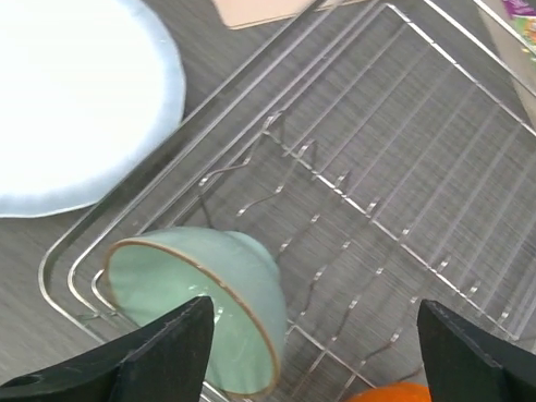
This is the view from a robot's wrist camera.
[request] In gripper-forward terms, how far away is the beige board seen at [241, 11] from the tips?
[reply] 34.2 centimetres in the pointing direction.
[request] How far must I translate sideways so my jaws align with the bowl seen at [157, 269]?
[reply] Looks like 9.1 centimetres left.
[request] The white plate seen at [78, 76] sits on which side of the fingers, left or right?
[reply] left
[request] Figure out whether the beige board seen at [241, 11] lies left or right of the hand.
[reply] Pretty sure it's left.
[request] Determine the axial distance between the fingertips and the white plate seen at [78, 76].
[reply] Something like 23.4 centimetres.
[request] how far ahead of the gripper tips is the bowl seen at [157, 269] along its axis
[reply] 6.7 centimetres or so.
